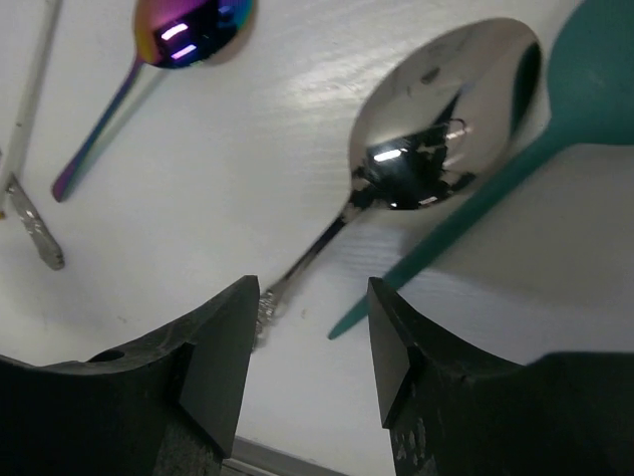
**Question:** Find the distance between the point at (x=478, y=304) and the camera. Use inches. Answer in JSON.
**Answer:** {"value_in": 5.9}

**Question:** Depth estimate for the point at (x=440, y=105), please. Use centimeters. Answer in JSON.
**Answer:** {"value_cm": 12.9}

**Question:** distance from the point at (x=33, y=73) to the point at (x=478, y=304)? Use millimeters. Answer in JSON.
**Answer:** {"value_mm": 269}

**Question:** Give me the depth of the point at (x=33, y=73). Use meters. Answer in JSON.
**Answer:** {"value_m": 0.230}

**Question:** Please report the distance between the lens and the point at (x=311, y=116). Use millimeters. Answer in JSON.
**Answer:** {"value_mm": 155}

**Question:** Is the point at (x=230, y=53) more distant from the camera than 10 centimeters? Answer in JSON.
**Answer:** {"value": true}

